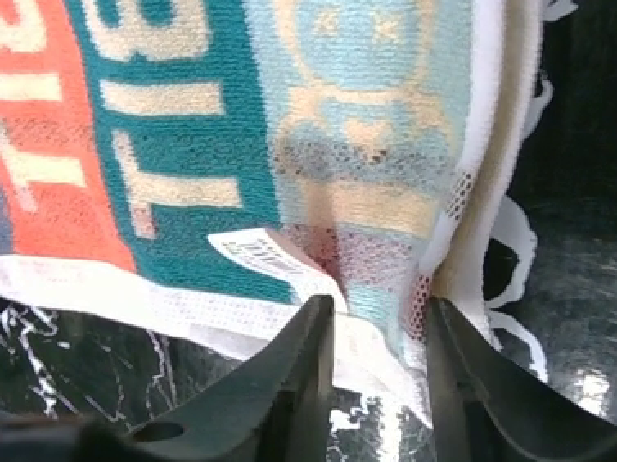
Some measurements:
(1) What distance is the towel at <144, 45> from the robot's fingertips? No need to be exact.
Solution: approx. 0.09 m
